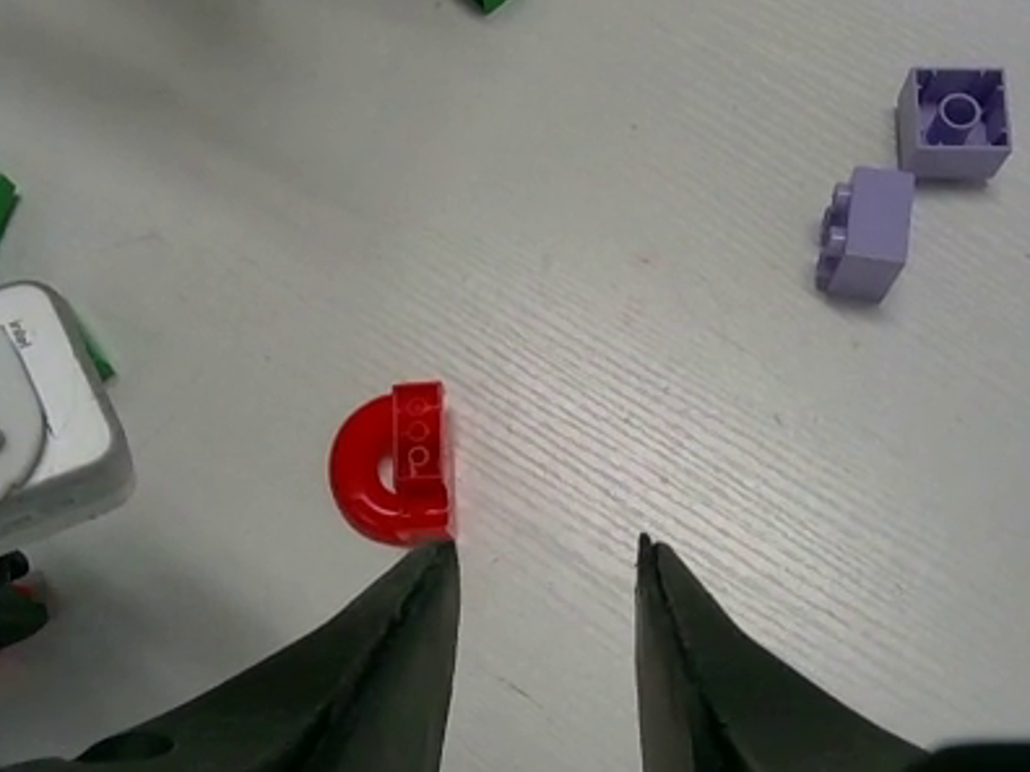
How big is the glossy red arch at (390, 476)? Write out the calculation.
Actual size ≈ 4.8 cm
Edges: (385, 397), (396, 545)
Apparent size = √((396 − 385)² + (545 − 397)²) = 148 px
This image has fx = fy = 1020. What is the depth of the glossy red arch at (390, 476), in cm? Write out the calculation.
Distance from the camera = focal length × actual size / apparent size = 1020 × 4.8 / 148 = 33.1 cm
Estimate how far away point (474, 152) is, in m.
0.364
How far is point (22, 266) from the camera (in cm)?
35.8
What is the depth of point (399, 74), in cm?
37.3
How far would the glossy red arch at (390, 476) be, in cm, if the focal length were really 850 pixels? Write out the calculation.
Distance from the camera = focal length × actual size / apparent size = 850 × 4.8 / 148 = 27.6 cm
